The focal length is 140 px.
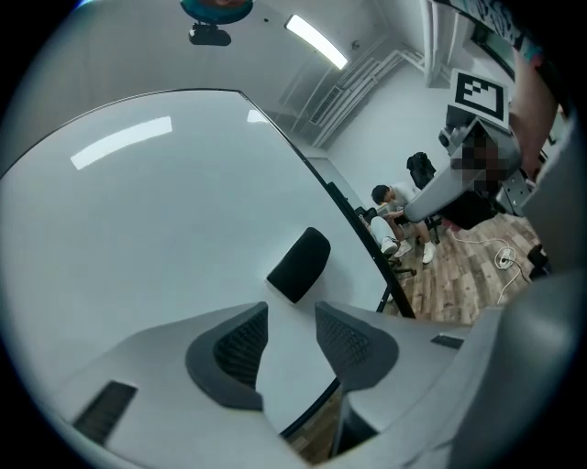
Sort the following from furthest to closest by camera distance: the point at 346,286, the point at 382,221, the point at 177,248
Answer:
the point at 382,221 > the point at 346,286 > the point at 177,248

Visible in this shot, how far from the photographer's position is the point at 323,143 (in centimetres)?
294.8

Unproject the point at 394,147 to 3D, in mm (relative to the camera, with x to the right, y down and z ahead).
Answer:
(1967, -1671, 2055)

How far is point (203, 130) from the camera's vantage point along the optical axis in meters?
0.23

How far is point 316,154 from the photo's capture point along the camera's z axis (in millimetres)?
2820

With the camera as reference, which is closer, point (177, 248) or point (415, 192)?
point (177, 248)

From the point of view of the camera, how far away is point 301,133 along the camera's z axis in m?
2.87

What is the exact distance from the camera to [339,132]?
2644 mm

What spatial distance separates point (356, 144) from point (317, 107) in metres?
1.11

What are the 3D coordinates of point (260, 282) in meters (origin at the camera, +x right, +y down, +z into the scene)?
(-0.043, 0.065, 0.174)

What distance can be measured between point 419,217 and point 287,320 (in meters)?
0.21

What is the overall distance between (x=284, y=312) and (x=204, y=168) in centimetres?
26.1

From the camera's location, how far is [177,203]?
159 millimetres

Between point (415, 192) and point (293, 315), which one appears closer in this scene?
point (293, 315)

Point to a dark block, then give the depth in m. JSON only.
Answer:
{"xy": [300, 265], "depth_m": 0.176}

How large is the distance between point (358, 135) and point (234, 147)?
10.710 feet

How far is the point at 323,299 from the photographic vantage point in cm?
20.6

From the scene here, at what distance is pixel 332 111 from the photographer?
2.19 meters
